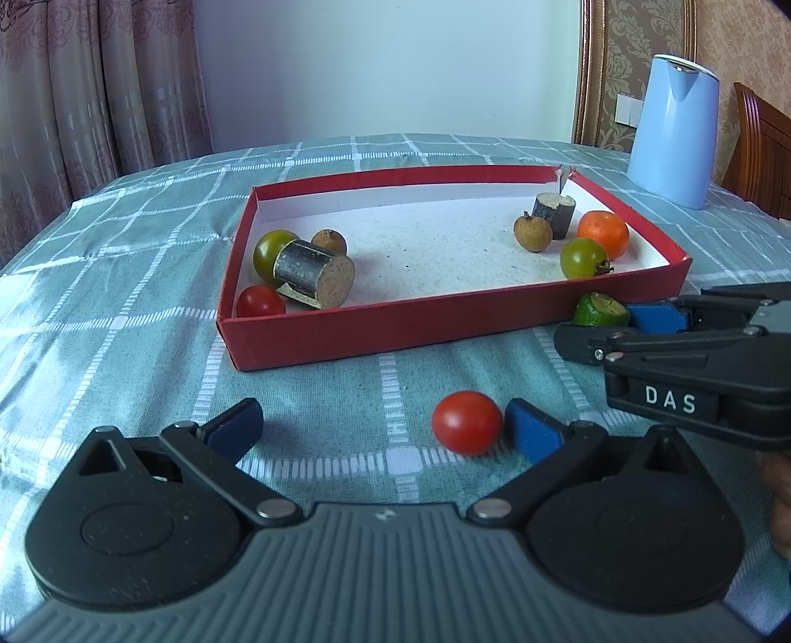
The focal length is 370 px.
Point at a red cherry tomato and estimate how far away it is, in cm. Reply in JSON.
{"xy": [466, 422], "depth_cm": 12.8}
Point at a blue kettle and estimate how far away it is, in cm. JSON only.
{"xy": [675, 130], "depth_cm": 35.9}
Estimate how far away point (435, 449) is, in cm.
13.9
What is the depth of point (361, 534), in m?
0.055
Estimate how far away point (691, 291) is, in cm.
22.5
